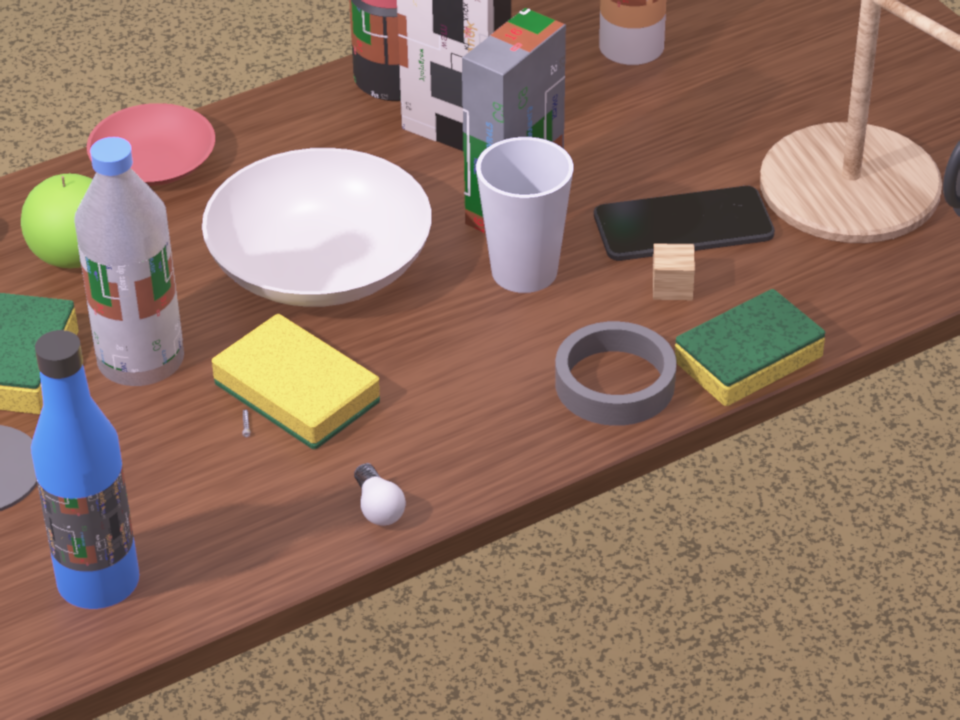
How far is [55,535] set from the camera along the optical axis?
1.722 metres

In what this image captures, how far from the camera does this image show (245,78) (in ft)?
11.679

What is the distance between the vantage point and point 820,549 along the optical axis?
2865 millimetres

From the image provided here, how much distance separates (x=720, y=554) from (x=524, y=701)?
0.319m

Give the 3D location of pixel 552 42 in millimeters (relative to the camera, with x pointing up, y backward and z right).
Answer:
(258, -1986, 59)

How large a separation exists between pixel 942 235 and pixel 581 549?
91.4cm

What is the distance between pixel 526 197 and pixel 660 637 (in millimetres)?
963

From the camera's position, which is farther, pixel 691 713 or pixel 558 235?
pixel 691 713

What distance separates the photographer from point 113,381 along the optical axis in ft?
6.365

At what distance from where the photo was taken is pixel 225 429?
1.899m

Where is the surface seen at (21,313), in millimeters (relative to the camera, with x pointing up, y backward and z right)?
(37, -1951, -366)

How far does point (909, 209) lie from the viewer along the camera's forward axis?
2065 mm

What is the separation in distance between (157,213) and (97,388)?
0.168 metres

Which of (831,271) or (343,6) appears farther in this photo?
(343,6)

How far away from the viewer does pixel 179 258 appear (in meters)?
2.050

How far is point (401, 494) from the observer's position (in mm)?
1810

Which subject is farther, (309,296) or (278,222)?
(278,222)
